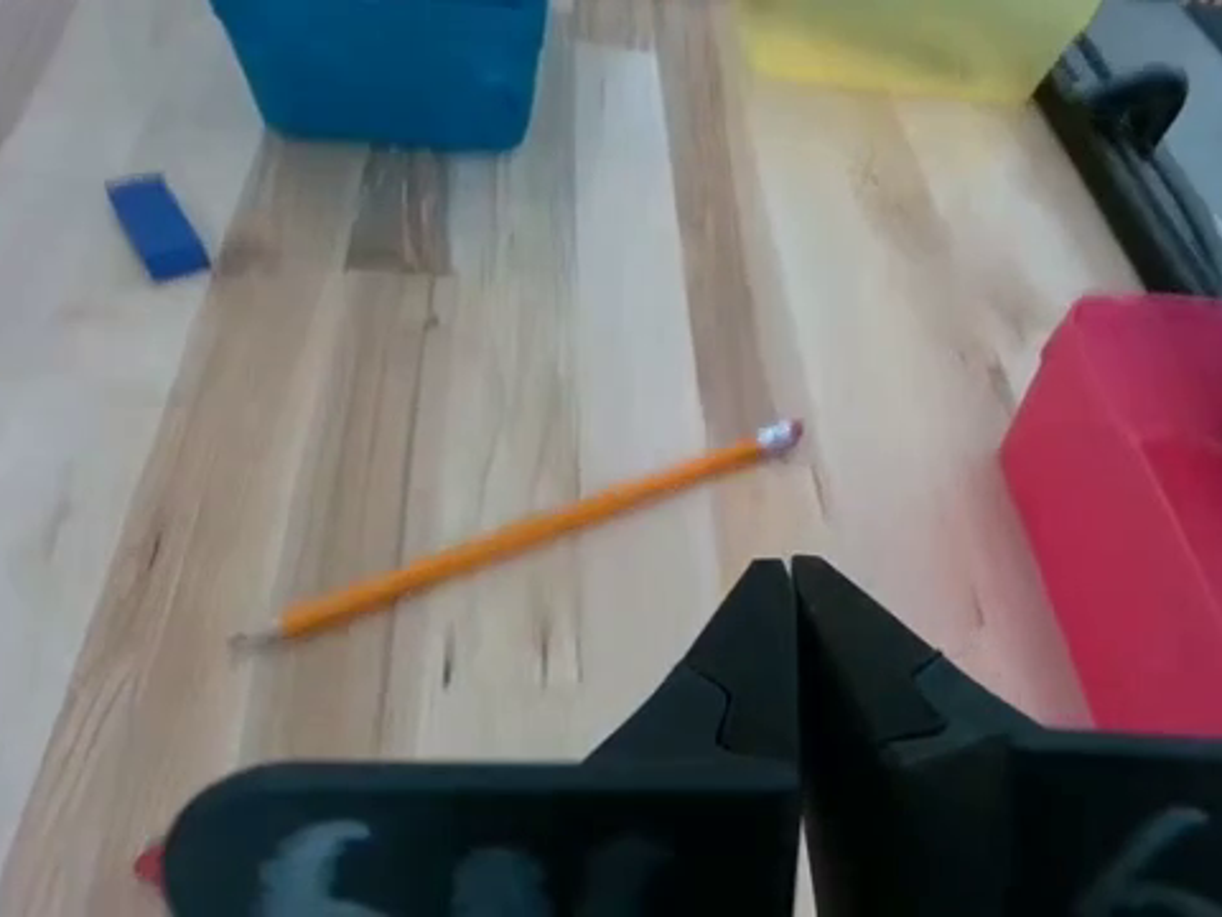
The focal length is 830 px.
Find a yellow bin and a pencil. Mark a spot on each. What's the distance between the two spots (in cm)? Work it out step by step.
Yellow bin: at (971, 49), depth ≈ 43.8 cm
Pencil: at (322, 612), depth ≈ 22.7 cm
Difference in the image plane ≈ 36.2 cm
Depth difference = 43.8 − 22.7 = 21.1 cm
Distance = √(difference in the image plane² + depth difference²) = √(36.2² + 21.1²) = 41.9 cm
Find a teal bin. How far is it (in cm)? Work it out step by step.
Pixel: (372, 72)
Edges: (245, 75), (535, 75)
Span in the image = 535 − 245 = 290 px
Physical span ≈ 11.1 cm
Depth = focal length × physical span ÷ span in the image = 830 × 11.1 ÷ 290 = 31.8 cm
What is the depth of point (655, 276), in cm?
33.6
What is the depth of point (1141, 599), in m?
0.231
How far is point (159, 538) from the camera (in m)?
0.234
